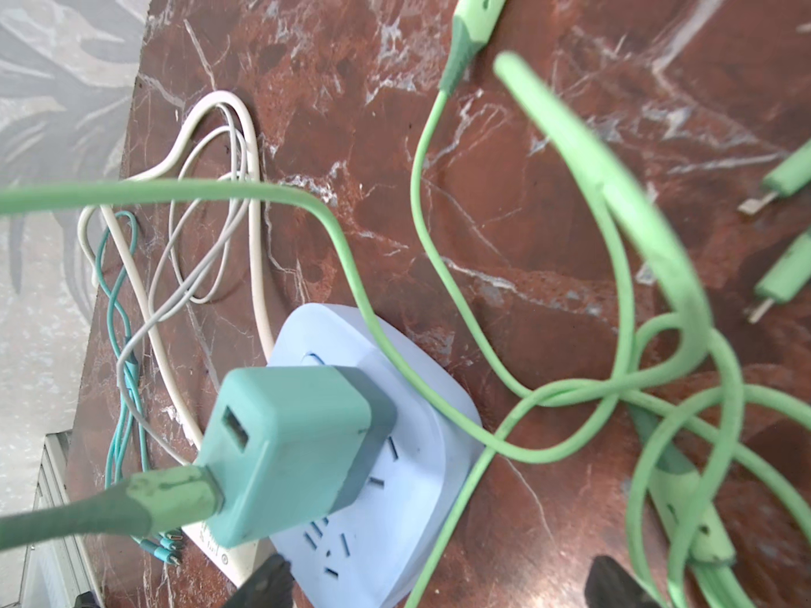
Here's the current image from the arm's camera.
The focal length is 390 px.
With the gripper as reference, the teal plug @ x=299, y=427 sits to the left.
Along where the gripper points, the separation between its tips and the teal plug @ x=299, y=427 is 0.017 meters.
